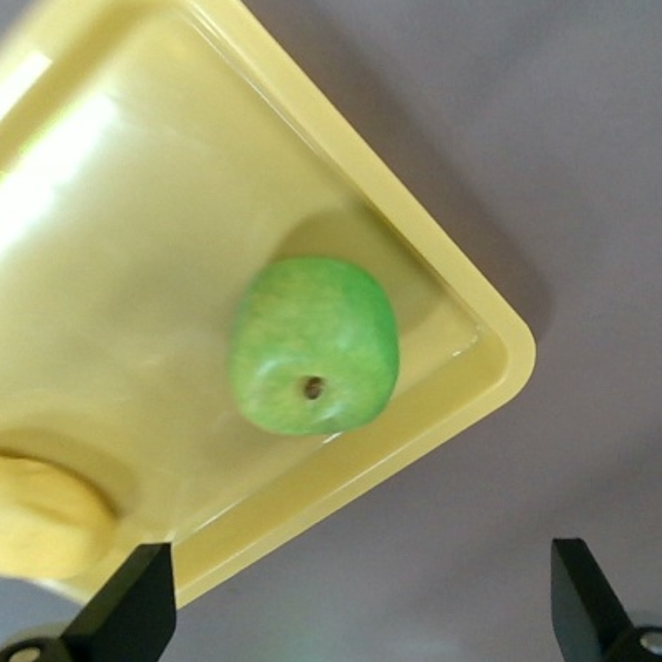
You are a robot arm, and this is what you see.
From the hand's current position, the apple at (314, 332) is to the left.
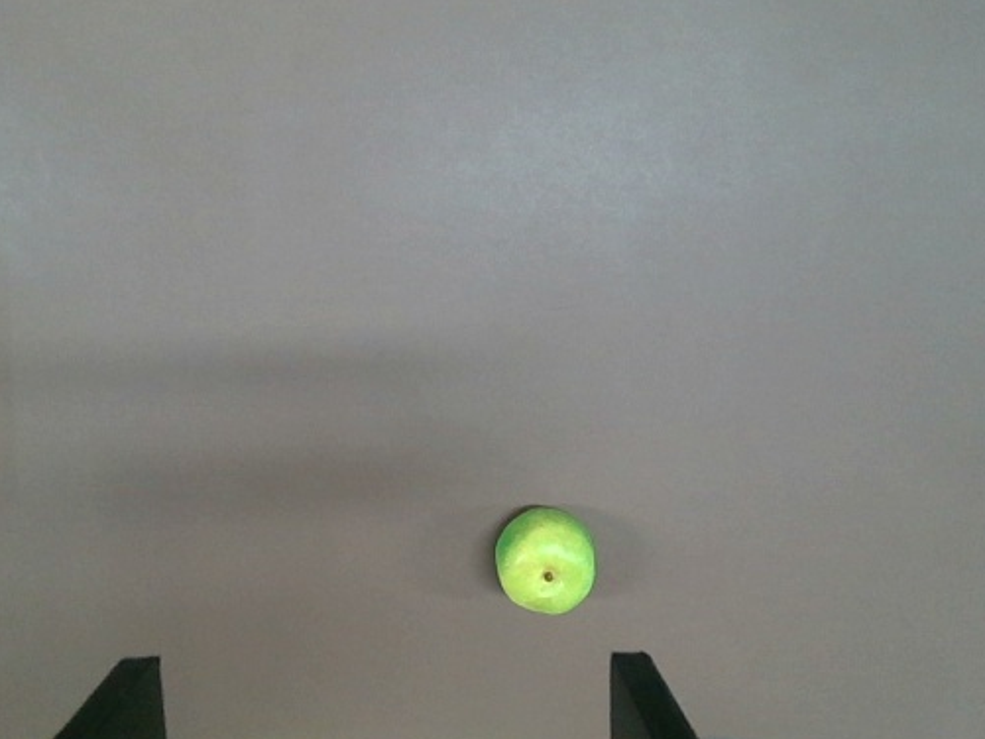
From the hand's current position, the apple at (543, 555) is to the right.
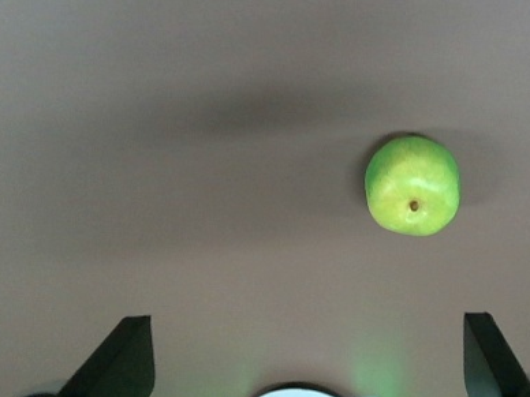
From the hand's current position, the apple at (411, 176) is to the right.
